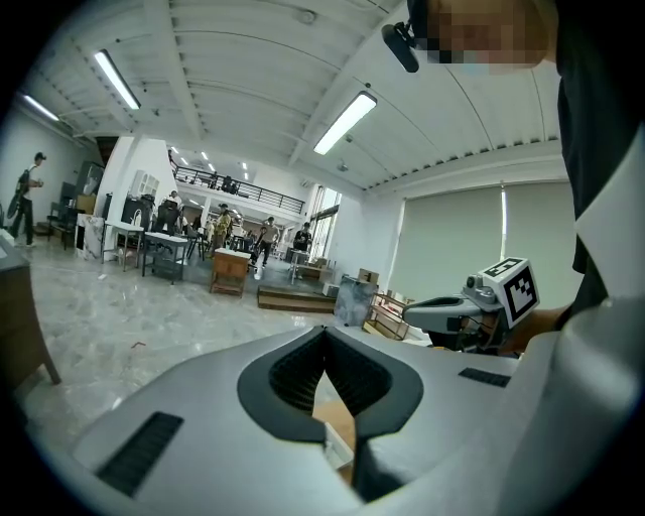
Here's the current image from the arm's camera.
- what depth is the surface at (317, 225) at
- 502 cm
- From the camera, how far is the surface at (295, 199)?
- 501 cm
- Tell which is farther away: the surface at (349, 291) or the surface at (336, 298).
- the surface at (336, 298)
- Is the surface at (214, 280) nearer to the camera than the surface at (303, 165), or the other way round?
- the surface at (214, 280)
- Estimate how far from the lens the surface at (317, 309) is.
- 283 cm
